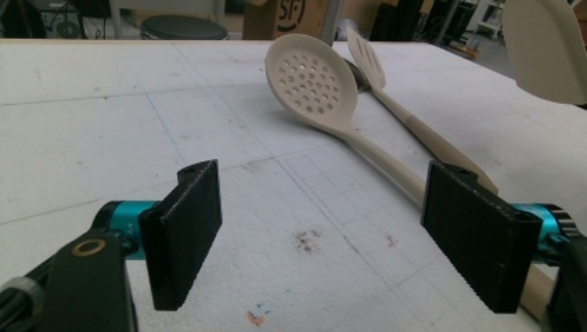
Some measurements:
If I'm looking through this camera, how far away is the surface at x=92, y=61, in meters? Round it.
0.30 m
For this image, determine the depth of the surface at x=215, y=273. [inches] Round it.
6 in
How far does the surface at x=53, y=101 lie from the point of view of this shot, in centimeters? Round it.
24 cm
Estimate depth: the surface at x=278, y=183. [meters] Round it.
0.21 m
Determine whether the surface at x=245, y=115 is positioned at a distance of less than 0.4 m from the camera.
yes
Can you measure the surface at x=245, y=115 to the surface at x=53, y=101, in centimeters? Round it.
15 cm
